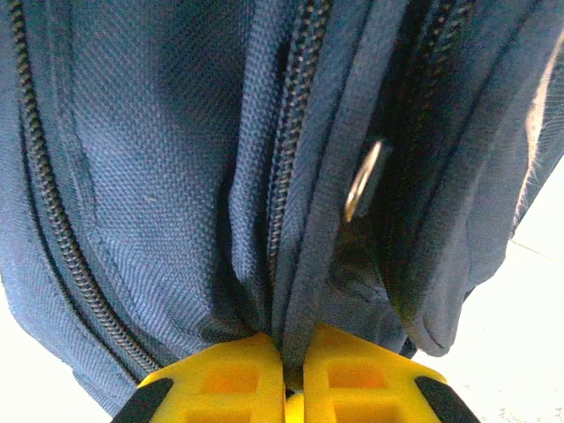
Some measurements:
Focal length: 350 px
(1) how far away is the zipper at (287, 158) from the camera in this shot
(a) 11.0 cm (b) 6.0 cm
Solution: b
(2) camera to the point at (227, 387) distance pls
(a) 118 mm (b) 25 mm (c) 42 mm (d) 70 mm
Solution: d
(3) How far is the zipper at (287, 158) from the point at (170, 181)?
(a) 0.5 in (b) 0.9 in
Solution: b
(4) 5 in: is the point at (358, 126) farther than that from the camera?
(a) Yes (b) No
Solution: b
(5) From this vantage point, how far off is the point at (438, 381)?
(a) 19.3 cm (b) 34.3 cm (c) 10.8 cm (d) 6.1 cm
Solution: d
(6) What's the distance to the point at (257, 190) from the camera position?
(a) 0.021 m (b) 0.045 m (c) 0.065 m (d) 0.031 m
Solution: c
